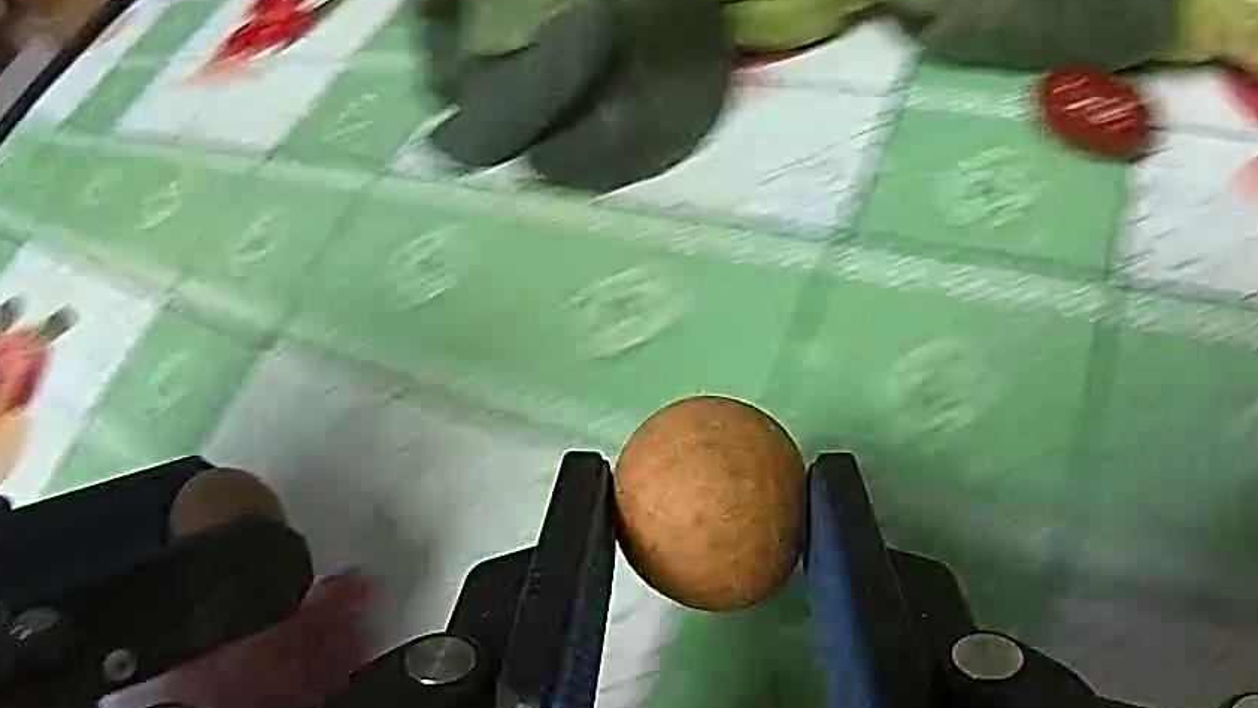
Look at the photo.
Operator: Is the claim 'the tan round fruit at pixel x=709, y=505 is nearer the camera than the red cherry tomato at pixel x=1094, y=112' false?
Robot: no
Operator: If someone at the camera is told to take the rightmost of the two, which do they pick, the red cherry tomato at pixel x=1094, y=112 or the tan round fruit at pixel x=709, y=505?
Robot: the red cherry tomato
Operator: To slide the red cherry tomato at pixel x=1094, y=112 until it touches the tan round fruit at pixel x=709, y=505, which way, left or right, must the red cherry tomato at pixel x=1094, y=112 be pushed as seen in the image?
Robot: left
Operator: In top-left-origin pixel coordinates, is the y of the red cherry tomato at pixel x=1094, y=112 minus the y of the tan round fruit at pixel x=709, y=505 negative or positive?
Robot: negative
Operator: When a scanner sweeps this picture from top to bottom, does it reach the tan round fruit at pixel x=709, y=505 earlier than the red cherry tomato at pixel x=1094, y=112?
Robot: no
